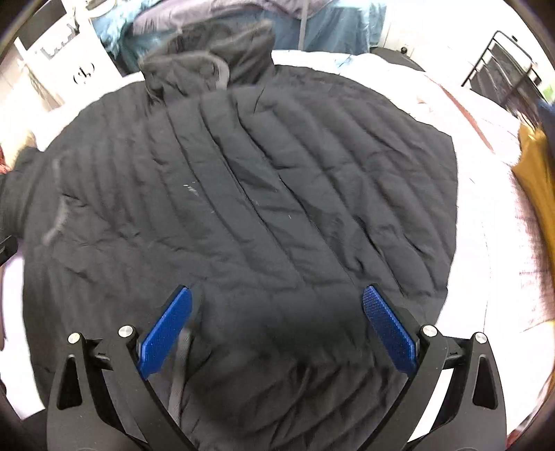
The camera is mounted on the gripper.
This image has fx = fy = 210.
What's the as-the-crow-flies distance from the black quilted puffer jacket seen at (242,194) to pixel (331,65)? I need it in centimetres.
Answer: 27.5 cm
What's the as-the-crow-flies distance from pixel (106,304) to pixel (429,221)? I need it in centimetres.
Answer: 28.0 cm
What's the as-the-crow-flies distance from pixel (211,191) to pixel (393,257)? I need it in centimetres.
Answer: 12.9 cm
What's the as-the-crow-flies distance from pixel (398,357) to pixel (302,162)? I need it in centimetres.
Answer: 12.0 cm
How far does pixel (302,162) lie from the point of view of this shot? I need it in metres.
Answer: 0.130 m
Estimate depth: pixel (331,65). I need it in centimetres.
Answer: 25.3 cm
